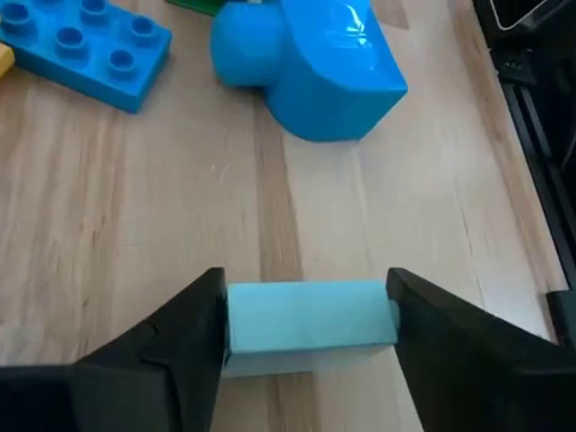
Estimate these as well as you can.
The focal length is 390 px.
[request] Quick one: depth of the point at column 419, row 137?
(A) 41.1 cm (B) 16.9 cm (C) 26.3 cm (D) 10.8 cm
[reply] B
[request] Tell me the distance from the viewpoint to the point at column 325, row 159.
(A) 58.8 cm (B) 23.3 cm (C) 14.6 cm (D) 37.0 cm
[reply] C
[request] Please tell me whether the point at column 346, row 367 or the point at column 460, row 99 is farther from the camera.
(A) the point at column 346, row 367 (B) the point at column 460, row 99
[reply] B
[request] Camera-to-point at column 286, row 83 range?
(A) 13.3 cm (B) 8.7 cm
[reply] A
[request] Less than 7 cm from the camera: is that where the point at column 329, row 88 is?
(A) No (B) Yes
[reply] A
